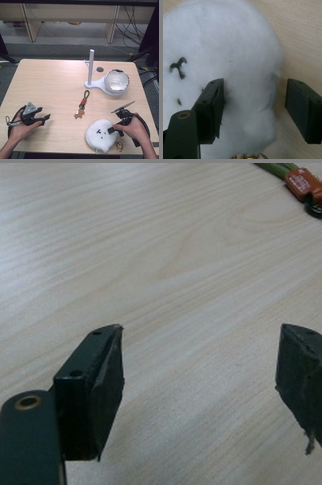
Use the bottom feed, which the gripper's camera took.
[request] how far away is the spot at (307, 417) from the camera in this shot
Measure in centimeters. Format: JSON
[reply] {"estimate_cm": 7.8}
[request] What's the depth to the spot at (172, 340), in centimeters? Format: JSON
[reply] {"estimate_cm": 14.4}
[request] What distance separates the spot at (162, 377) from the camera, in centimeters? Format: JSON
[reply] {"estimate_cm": 13.2}
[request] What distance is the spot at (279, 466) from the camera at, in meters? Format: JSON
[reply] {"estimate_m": 0.108}
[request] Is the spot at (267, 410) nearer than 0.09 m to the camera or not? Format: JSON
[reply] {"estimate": false}
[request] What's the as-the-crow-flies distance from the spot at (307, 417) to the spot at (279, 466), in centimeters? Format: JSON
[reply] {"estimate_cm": 4.2}
